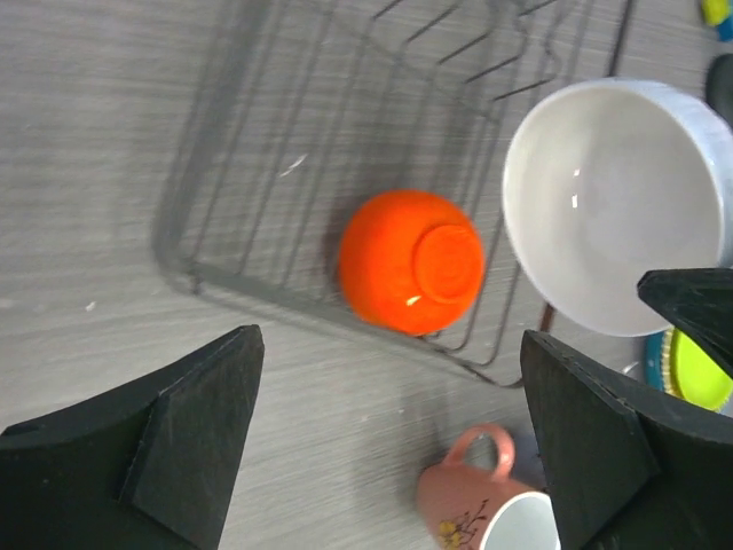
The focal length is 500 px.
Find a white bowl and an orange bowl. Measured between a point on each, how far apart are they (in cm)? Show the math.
White bowl: at (629, 180), depth ~ 22.9 cm
Orange bowl: at (410, 260), depth ~ 32.2 cm
Difference in the image plane ~ 10.6 cm
Depth difference = 32.2 - 22.9 = 9.3 cm
Distance = sqrt(difference in the image plane**2 + depth difference**2) = sqrt(10.6**2 + 9.3**2) = 14.1 cm
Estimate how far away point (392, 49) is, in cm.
39.4
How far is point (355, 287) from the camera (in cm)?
34.3
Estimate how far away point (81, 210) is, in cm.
29.2
